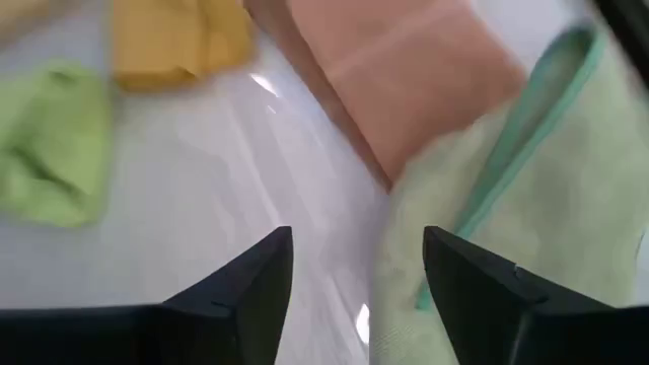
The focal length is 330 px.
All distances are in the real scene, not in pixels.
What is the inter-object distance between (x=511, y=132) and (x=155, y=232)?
0.292 metres

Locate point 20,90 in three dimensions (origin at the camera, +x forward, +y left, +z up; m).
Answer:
(0.257, 0.243, 0.073)

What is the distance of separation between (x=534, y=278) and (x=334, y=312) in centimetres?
21.4

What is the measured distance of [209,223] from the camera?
0.935 ft

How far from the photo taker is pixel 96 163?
0.973ft

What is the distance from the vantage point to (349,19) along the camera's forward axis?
0.871 ft

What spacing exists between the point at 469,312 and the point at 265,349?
49 mm

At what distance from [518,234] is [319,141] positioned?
0.174m

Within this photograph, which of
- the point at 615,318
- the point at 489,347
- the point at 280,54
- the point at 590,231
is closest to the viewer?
the point at 615,318

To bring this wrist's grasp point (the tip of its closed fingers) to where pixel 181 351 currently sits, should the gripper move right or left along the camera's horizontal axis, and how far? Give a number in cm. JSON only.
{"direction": "left", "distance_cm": 2.9}

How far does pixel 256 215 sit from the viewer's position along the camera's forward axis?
0.281 meters

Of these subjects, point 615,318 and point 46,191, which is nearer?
point 615,318

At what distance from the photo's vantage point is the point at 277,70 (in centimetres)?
29.4

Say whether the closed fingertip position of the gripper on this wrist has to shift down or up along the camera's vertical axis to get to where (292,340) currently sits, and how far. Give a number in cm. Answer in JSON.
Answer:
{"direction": "down", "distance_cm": 10.8}

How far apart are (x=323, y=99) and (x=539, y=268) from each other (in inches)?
8.53

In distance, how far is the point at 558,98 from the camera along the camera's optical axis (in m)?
0.195

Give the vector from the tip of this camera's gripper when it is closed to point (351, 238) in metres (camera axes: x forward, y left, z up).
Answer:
(0.159, -0.008, -0.026)

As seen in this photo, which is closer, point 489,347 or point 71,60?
point 489,347

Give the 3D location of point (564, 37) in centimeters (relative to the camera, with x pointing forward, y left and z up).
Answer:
(20.1, -14.5, 9.0)

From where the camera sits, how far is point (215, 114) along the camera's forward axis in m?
0.296

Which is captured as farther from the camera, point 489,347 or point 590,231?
point 590,231

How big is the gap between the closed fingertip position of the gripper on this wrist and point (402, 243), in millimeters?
131

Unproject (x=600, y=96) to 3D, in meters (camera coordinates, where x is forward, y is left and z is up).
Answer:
(0.258, -0.215, 0.069)

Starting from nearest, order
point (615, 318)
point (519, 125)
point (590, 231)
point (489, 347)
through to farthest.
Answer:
point (615, 318)
point (489, 347)
point (519, 125)
point (590, 231)

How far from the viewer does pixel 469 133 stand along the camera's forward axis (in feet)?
0.723

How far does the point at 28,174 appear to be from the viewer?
275 millimetres

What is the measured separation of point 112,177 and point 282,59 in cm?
19.1
